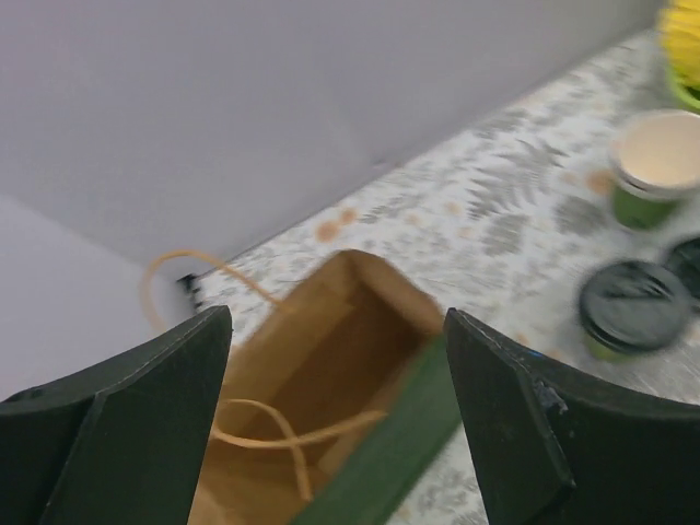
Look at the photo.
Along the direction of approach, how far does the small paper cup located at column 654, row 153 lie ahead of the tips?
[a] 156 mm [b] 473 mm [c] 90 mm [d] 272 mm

d

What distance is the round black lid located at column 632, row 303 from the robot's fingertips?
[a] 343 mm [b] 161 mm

a

